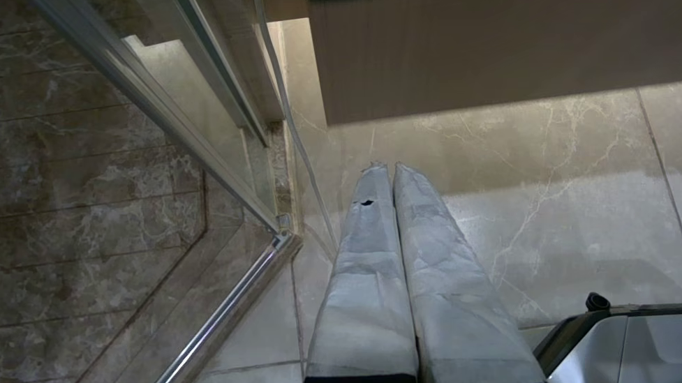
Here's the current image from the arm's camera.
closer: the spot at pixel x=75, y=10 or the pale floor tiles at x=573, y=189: the spot at pixel x=75, y=10
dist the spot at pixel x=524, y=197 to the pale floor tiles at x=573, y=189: 77 millimetres
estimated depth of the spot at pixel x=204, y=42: 413 millimetres
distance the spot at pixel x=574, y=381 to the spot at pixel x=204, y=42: 448 millimetres
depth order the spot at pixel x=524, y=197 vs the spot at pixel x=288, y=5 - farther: the spot at pixel x=524, y=197
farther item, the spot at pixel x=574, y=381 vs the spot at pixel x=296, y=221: the spot at pixel x=296, y=221
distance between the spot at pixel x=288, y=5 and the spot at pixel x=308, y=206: 292 millimetres
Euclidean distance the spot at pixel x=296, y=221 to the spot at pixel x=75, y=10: 490 millimetres
